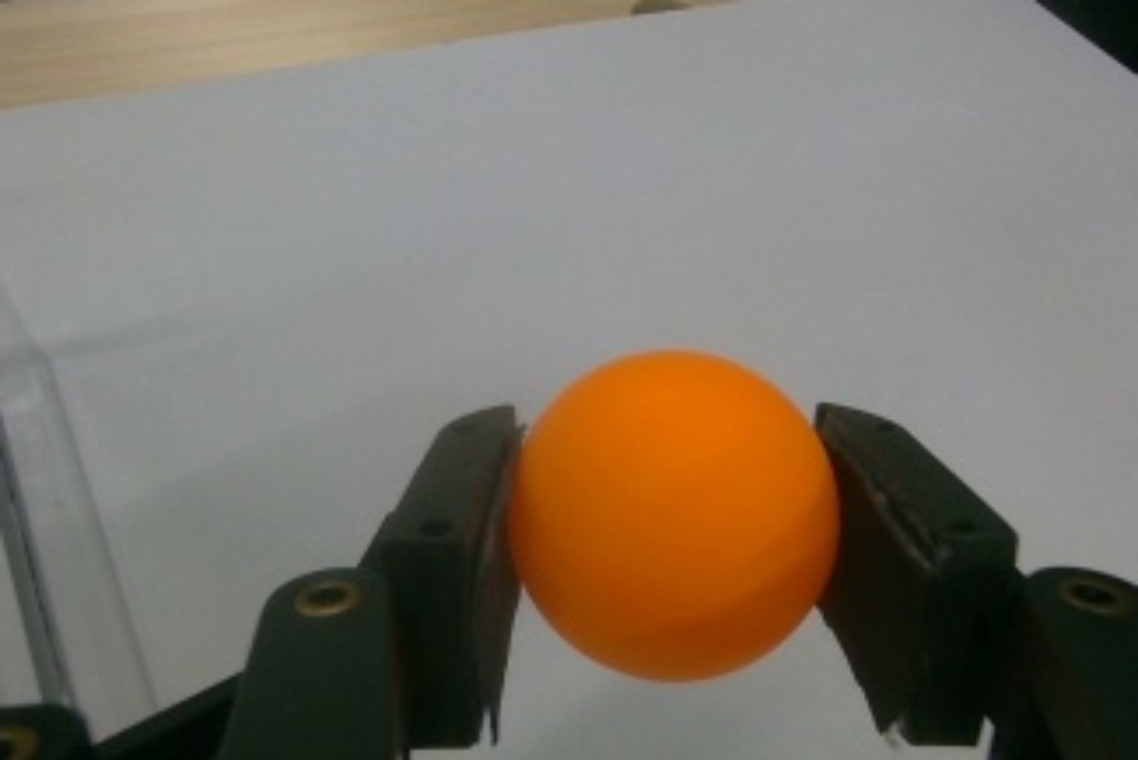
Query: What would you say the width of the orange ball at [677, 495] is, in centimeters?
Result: The physical width of the orange ball at [677, 495] comes out to 3.5 cm.
